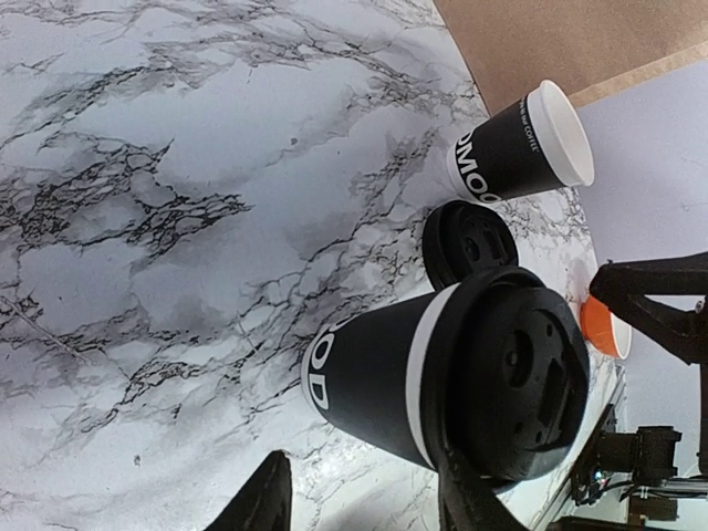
1. During a left-to-right gripper sweep in the camera's view, is the black lid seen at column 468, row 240 reached after or before the gripper's present spot?
After.
2. Is the horizontal gap from the black lid to the right edge bigger than half the image width?
No.
3. After a top-bottom mirror of this image, would the cup sit in the right or left half?
Right.
4. Are both of these false from the camera's view: 'the cup is left of the gripper' and 'the gripper is right of the cup'?
Yes.
